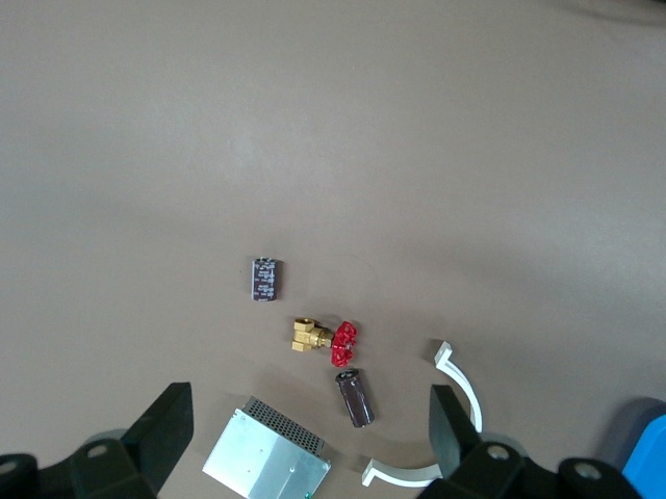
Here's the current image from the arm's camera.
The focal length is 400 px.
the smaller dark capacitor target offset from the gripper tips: Left 2.9 inches, then up 0.3 inches, then forward 11.9 inches
